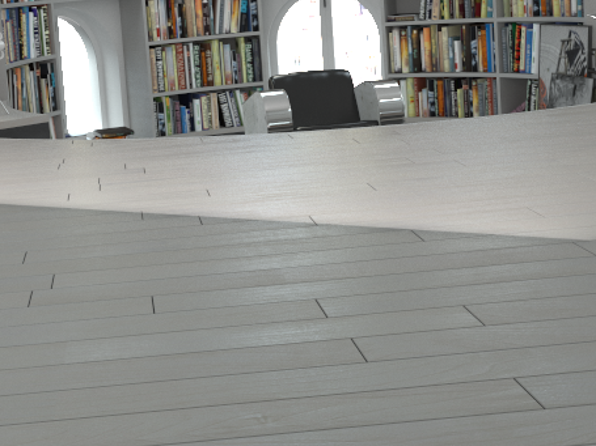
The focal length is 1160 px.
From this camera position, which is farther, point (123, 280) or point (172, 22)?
point (172, 22)

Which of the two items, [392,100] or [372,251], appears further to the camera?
[392,100]

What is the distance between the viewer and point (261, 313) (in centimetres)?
226

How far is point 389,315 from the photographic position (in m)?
2.21

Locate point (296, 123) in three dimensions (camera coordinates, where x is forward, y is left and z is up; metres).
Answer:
(7.10, 0.01, 0.61)

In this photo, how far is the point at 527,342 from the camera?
2.03m

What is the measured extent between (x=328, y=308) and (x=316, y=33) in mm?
31725

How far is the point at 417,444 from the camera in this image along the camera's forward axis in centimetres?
163

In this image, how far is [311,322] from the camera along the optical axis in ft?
7.18

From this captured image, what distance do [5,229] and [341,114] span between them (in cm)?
421

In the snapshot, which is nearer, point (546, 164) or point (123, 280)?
point (123, 280)

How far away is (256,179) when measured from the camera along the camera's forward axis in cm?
369

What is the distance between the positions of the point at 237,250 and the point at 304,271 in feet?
0.90

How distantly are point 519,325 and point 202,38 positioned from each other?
22.7ft

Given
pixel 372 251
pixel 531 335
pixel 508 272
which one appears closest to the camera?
pixel 531 335

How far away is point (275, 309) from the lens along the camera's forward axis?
2.28 meters

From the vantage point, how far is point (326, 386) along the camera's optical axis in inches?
73.2

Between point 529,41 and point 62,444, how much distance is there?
6.89 meters

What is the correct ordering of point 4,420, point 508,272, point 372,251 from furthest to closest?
point 372,251 → point 508,272 → point 4,420

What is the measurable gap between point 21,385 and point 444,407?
69 centimetres

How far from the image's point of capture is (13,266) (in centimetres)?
274

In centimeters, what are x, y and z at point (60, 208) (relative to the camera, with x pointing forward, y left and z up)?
(341, 70, 4)

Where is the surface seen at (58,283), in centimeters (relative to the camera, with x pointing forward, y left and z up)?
(256, 53, -14)
